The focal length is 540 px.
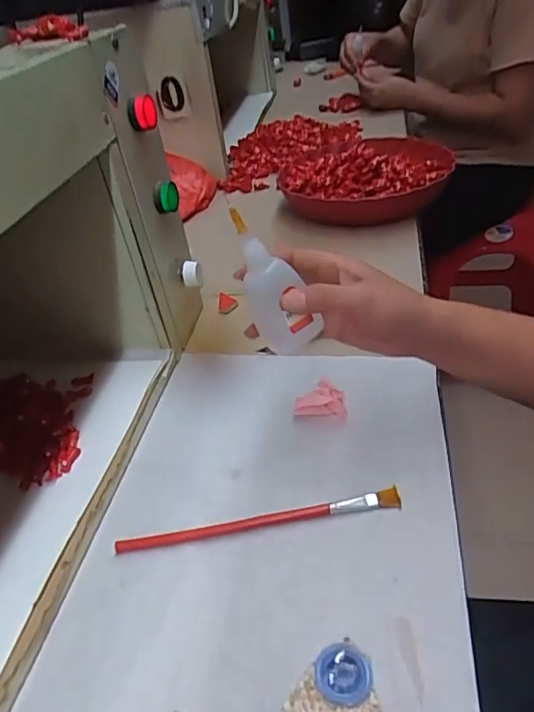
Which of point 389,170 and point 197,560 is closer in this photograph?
point 197,560

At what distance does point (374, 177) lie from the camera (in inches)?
28.19

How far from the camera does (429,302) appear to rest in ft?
1.208

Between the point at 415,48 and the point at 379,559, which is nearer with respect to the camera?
the point at 379,559

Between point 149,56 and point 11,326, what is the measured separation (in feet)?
1.546

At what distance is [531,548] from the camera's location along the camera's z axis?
1.080 m

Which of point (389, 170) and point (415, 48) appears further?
point (415, 48)

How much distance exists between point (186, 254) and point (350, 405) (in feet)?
0.765

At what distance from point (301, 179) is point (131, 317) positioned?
371 mm

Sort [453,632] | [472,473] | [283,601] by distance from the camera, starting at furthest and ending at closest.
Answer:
[472,473] → [283,601] → [453,632]

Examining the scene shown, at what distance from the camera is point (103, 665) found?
1.043 ft

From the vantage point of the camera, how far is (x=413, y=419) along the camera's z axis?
0.429 meters

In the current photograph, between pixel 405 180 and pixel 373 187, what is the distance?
41mm

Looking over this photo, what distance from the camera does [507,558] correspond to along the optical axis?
1.046 meters

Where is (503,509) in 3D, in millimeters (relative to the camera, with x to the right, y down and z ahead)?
(522, 338, 1196)

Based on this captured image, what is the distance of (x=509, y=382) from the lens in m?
0.395

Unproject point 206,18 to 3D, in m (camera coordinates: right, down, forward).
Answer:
(-0.089, -0.491, 0.789)

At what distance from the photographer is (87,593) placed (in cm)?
36.1

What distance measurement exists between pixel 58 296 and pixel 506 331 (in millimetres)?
393

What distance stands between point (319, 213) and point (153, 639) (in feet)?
1.768

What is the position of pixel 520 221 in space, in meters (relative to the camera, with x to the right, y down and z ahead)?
(0.570, -0.301, 1.218)

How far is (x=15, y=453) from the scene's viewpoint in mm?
430

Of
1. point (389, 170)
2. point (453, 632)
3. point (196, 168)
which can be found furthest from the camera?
point (196, 168)
